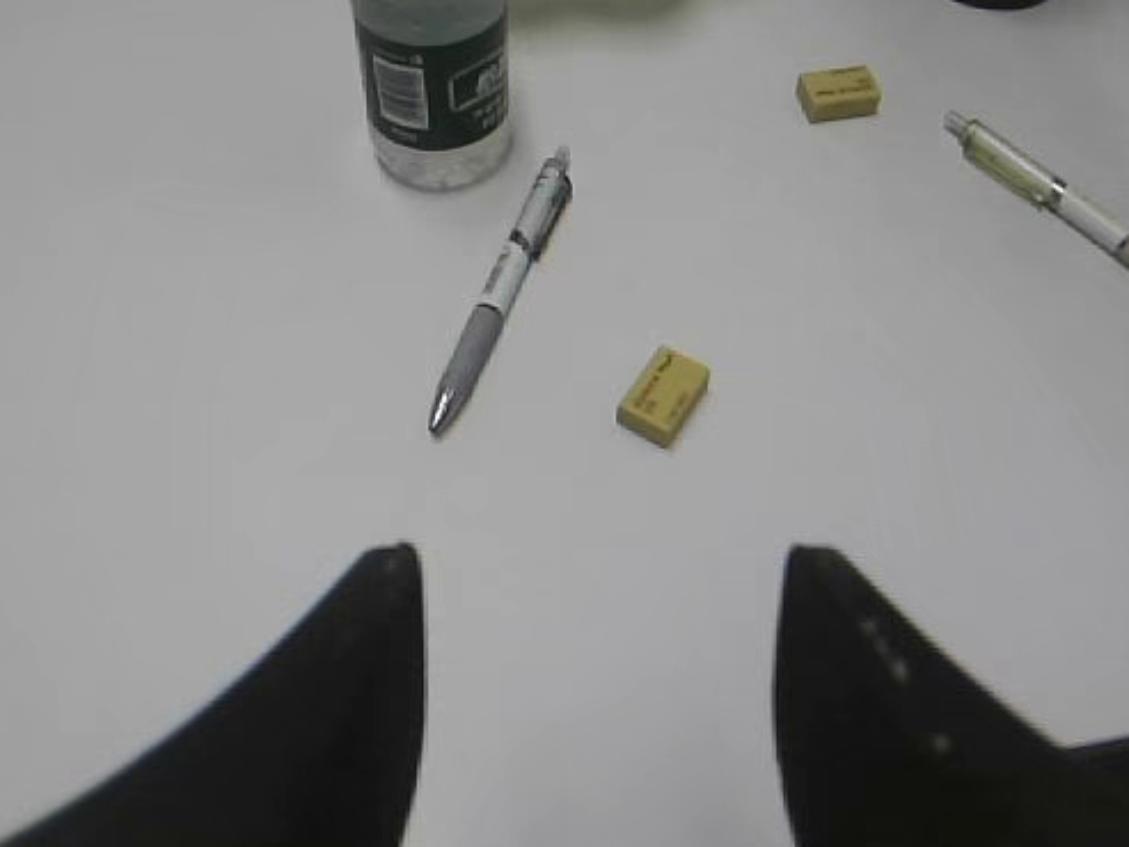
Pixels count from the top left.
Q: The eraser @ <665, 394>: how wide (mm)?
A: approx. 23 mm
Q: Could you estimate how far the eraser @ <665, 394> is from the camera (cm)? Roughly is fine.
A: approx. 40 cm
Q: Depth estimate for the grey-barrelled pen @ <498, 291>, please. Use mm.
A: approx. 430 mm
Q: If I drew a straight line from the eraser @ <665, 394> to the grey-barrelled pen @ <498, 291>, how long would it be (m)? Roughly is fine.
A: approx. 0.08 m
